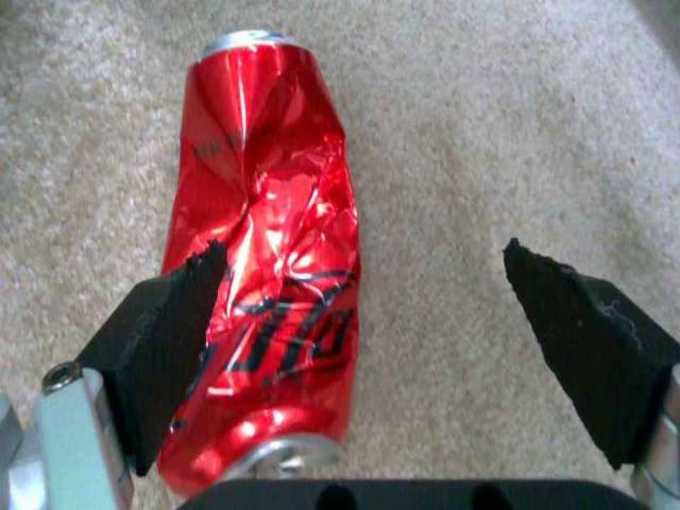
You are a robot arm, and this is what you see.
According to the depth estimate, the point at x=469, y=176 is 0.202 meters from the camera.
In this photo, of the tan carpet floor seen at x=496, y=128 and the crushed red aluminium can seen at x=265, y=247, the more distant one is the tan carpet floor.
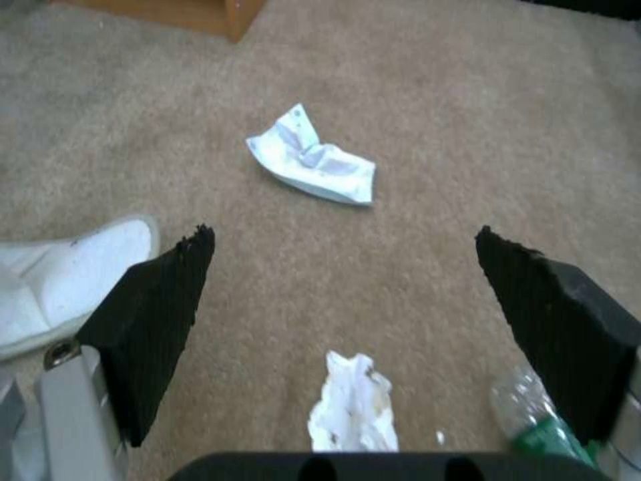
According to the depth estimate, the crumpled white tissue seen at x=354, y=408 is 0.273 meters from the camera.
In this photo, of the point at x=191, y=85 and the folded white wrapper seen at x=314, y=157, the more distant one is the point at x=191, y=85.
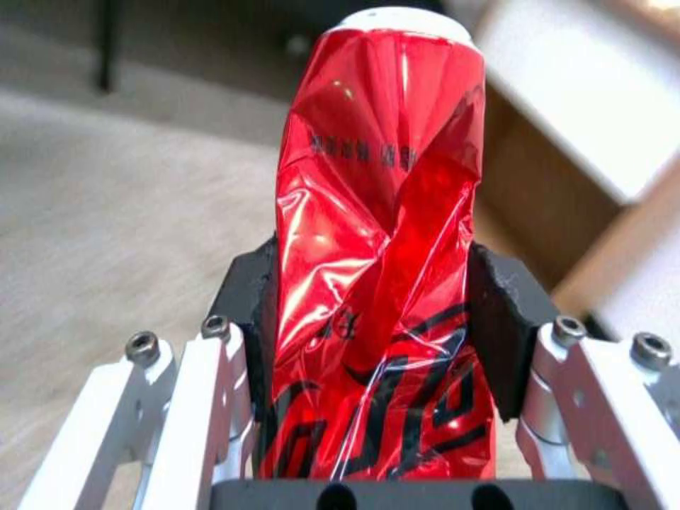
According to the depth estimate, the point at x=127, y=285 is 0.379 meters from the camera.
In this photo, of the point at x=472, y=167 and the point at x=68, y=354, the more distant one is the point at x=68, y=354.
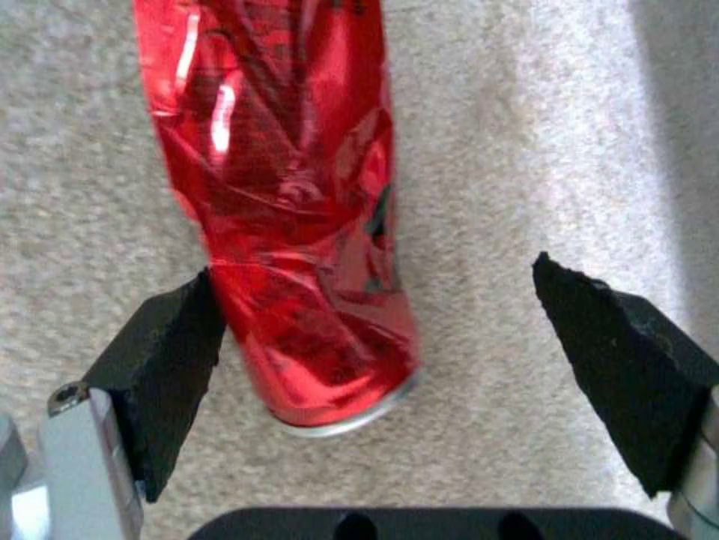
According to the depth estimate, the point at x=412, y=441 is 0.163 meters from the camera.
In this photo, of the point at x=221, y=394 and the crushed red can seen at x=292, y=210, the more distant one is the point at x=221, y=394.
